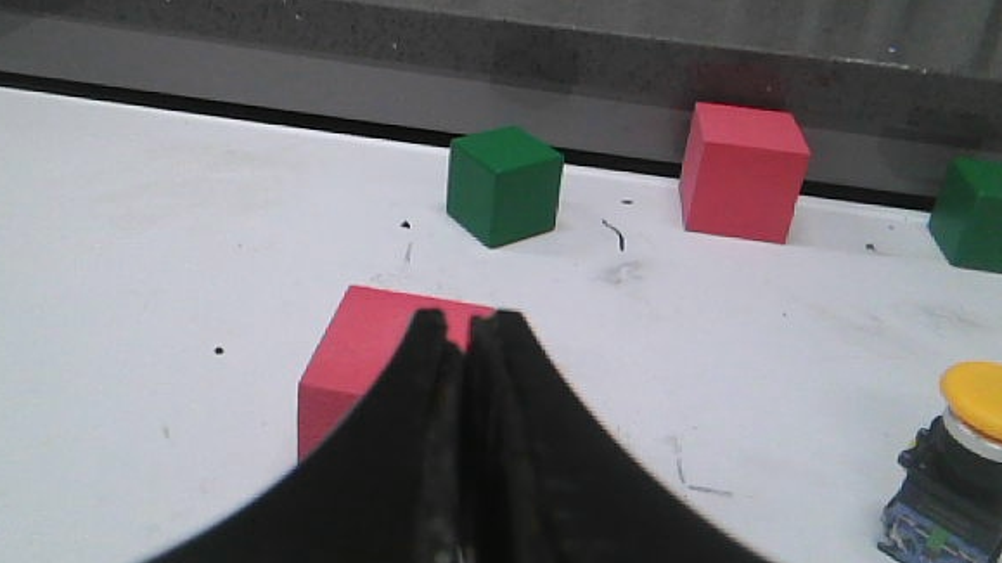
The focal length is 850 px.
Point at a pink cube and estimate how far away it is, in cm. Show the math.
Location: (746, 156)
Opposite edges: (735, 236), (753, 109)
Apparent size = √((753 − 735)² + (236 − 109)²) = 128 px
Physical size ≈ 8.0 cm
Depth = focal length × physical size ÷ apparent size = 850 × 8.0 ÷ 128 = 53.1 cm
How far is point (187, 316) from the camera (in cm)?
40.5
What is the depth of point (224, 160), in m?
0.548
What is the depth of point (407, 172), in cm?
55.1
